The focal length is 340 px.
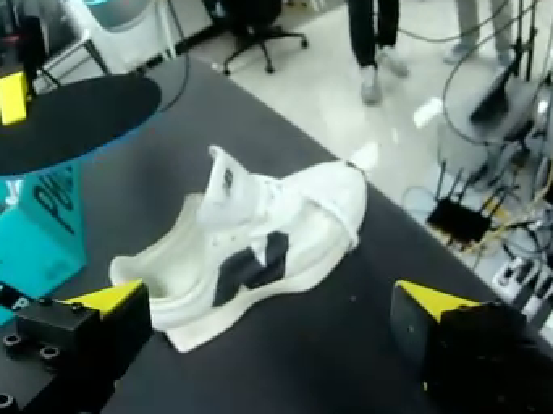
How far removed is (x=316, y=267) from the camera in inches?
13.82

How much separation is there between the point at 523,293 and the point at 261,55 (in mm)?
2325

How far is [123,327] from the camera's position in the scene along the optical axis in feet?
0.284

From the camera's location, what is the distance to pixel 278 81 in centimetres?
210.0

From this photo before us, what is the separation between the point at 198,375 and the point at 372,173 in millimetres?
1191

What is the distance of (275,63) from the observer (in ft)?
7.454

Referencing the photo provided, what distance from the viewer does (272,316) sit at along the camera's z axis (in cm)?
35.0

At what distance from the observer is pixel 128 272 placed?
306 millimetres

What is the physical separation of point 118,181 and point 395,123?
4.335ft

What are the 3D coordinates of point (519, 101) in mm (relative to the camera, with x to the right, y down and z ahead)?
(863, -336, 938)

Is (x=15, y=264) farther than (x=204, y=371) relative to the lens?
Yes

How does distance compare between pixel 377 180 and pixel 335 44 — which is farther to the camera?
pixel 335 44

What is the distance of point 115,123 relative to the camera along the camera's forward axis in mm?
218

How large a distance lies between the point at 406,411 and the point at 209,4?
2581 mm

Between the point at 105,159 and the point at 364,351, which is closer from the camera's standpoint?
the point at 364,351

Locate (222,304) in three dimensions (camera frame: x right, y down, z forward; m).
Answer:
(-0.053, 0.099, 0.331)

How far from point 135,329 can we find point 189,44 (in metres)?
3.437

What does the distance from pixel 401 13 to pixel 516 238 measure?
2.141m

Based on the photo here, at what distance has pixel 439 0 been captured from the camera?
7.392ft

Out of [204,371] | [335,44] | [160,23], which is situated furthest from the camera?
[160,23]

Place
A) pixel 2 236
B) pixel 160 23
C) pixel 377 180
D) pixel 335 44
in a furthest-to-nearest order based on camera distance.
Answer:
pixel 160 23 > pixel 335 44 > pixel 377 180 > pixel 2 236

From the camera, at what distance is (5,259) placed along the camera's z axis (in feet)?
1.279

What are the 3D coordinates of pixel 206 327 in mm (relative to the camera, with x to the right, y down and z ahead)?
(-74, 131, 347)
